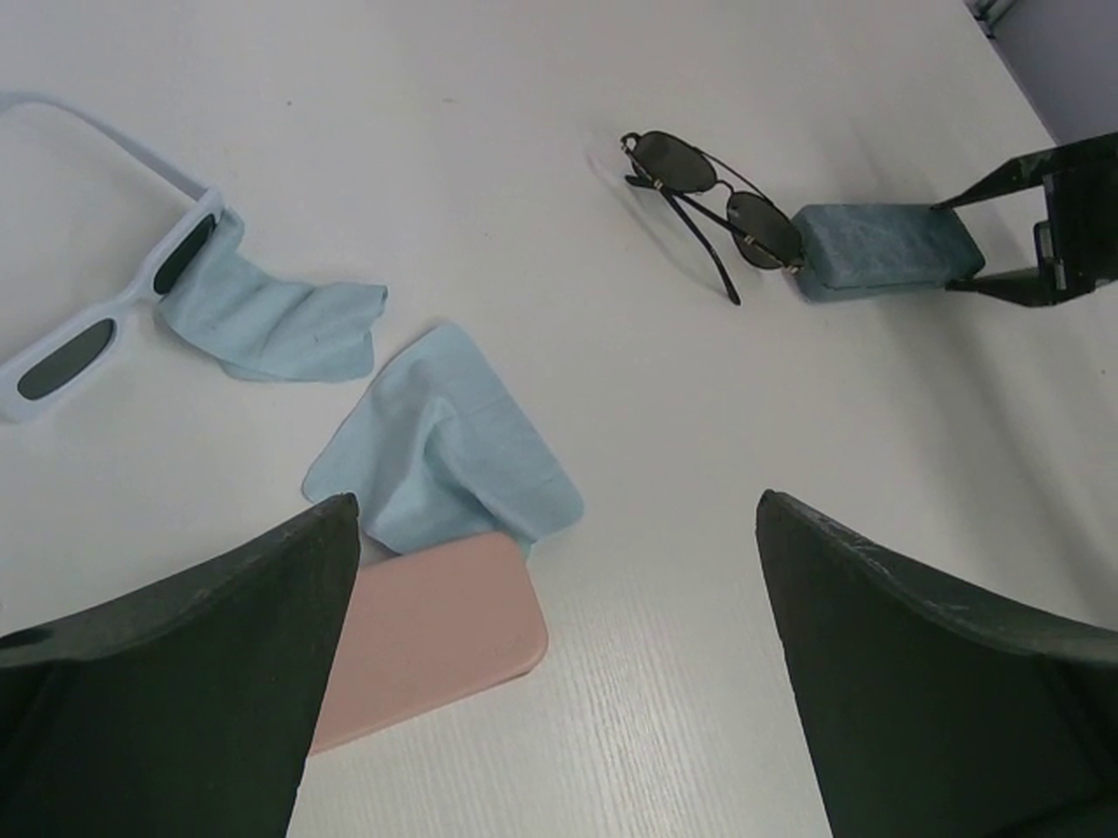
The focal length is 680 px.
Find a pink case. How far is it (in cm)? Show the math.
Pixel: (444, 620)
Opposite edges: (382, 563), (437, 707)
Size in the image = √((437 - 382)² + (707 - 563)²) = 154 px
Real size ≈ 6.8 cm
Depth = focal length × real size / size in the image = 680 × 6.8 / 154 = 30.0 cm
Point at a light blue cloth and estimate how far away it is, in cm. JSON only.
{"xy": [273, 330], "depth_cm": 35.9}
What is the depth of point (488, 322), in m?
0.413
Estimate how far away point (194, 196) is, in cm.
38.0
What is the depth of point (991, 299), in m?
0.568
